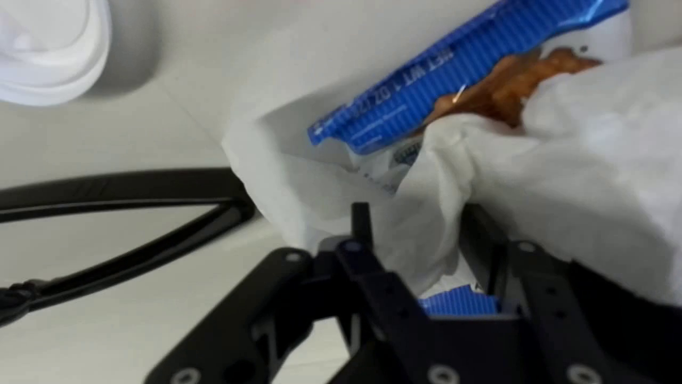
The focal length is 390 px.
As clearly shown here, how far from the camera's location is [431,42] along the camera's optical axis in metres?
0.156

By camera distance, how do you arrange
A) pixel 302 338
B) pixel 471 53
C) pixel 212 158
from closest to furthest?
1. pixel 302 338
2. pixel 471 53
3. pixel 212 158

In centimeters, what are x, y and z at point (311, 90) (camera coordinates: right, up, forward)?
(-1.4, 4.6, 17.4)

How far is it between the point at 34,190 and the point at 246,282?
0.198 metres

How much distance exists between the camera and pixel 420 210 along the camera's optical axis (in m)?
0.156

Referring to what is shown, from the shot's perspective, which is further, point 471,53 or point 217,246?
point 217,246

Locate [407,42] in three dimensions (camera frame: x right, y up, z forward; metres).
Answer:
(0.026, 0.060, 0.156)

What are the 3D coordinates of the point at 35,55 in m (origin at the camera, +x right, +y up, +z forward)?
(-0.131, 0.059, 0.166)

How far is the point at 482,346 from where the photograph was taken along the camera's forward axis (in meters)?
0.087

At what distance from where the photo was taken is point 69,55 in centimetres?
16.4

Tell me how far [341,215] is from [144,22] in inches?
4.35

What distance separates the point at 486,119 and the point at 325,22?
7.4cm

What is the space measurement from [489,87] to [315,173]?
0.083 meters

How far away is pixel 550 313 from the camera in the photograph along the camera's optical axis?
88mm

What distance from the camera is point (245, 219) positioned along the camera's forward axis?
228mm

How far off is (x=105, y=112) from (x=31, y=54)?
0.035 metres

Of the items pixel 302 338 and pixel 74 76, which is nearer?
pixel 302 338

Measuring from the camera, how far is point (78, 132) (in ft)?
0.653

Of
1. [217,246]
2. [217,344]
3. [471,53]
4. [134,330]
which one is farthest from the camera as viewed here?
[134,330]

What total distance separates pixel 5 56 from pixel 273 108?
0.112 metres

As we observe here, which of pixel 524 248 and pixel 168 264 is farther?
pixel 168 264

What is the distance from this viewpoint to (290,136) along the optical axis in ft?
0.621

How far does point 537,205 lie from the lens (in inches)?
5.65
